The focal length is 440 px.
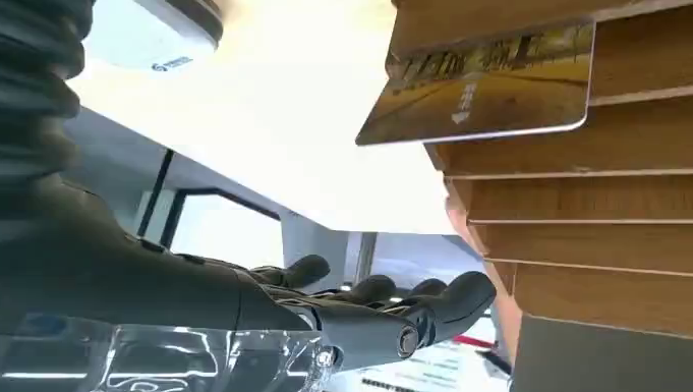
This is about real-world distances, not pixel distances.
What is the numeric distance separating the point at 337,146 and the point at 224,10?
0.591 ft

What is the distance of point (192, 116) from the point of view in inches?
16.16

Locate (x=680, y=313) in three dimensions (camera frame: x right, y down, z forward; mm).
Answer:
(127, 45, 158)

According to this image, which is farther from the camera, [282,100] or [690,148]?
[282,100]

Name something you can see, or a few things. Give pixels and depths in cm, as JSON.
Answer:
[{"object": "card", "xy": [484, 86], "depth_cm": 10.0}]

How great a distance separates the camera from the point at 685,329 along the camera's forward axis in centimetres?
15.6

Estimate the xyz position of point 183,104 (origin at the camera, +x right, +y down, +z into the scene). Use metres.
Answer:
(-0.140, -0.080, 0.388)

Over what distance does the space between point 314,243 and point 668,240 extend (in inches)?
54.82

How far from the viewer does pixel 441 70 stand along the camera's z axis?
0.113m

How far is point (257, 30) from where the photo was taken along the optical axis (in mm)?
266

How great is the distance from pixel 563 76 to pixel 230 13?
21.7 cm

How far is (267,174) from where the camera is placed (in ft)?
1.770

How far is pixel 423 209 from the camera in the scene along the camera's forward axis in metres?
0.555

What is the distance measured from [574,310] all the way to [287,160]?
0.345m

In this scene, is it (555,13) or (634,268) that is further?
(634,268)

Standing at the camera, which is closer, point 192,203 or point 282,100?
point 282,100

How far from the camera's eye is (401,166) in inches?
16.93

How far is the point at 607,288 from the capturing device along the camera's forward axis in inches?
6.87
